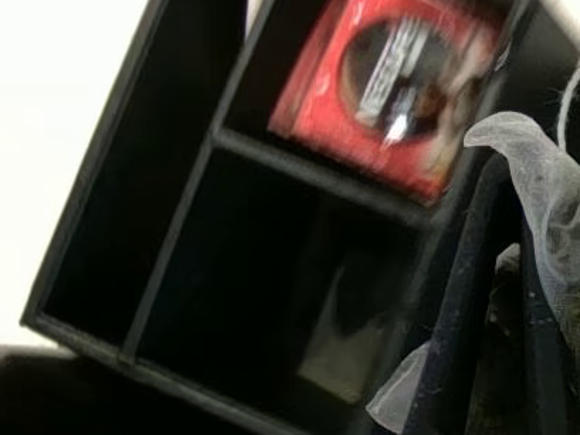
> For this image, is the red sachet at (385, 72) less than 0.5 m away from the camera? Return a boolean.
true
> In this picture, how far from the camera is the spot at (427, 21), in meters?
0.316 m
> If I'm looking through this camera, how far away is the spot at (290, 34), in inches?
12.7 in
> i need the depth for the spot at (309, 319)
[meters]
0.372 m
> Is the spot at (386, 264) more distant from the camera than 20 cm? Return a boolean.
true
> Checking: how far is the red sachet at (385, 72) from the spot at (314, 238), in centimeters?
7.8 cm
